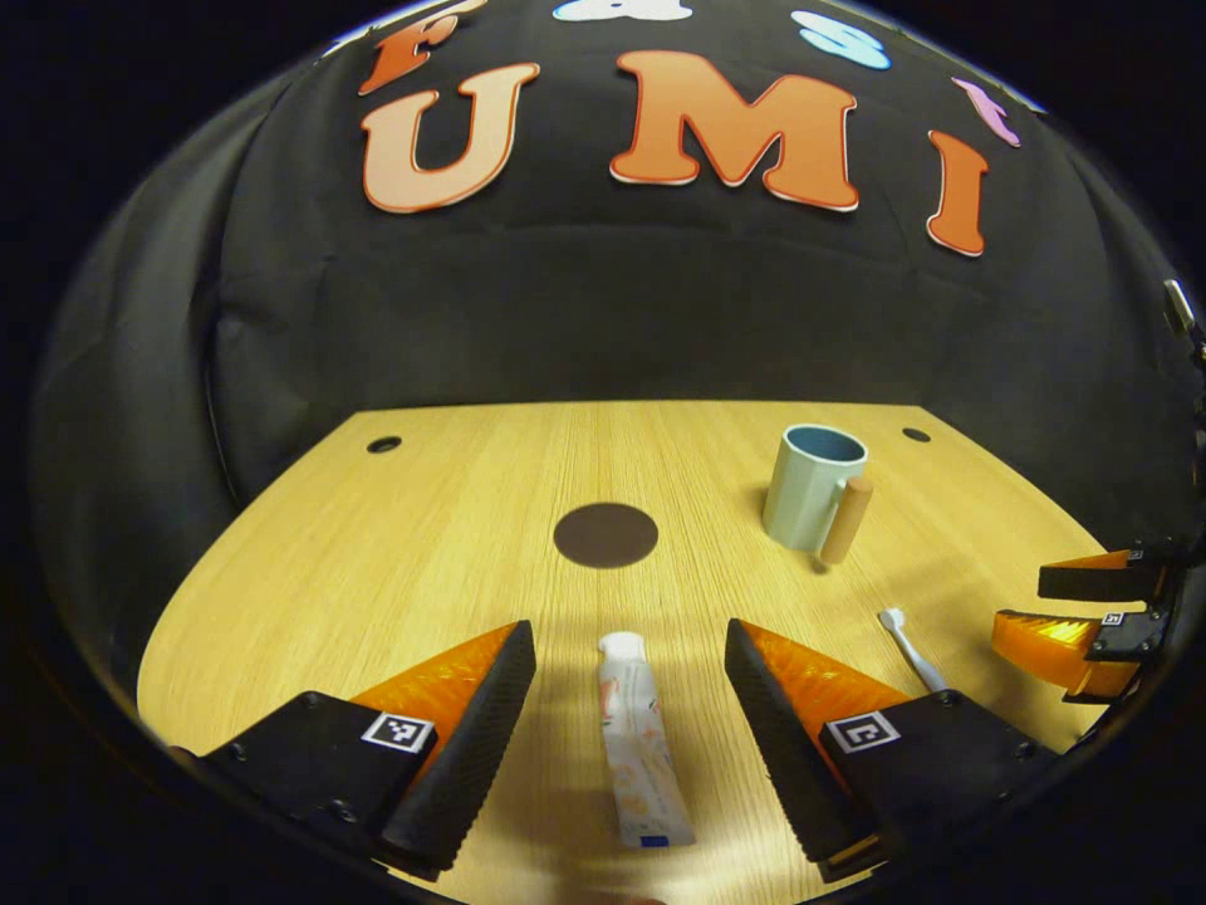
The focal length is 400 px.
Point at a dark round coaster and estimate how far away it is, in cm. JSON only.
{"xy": [607, 533], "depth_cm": 37.8}
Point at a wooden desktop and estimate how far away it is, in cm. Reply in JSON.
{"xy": [430, 541], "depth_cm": 36.2}
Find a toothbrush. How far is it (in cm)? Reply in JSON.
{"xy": [908, 644], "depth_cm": 21.3}
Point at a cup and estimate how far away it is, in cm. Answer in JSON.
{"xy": [813, 484], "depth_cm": 29.6}
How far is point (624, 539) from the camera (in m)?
0.369
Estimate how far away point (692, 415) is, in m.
0.645
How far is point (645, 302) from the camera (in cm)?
59.5
